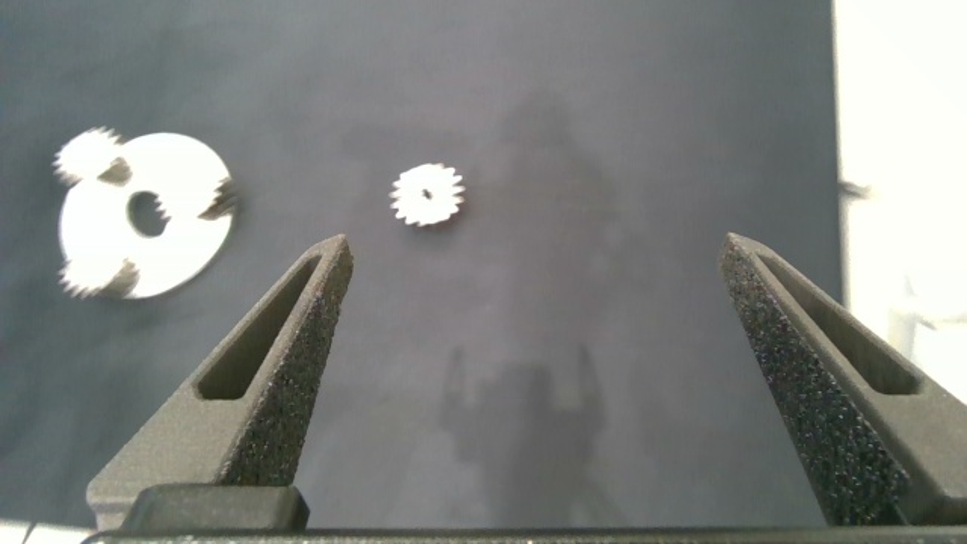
1. Is the small gear at 428,198 more than 0.02 metres in width? Answer yes or no.
yes
2. From where this photo was taken, how far away is the small gear at 428,198? No need to be exact.
about 0.40 metres
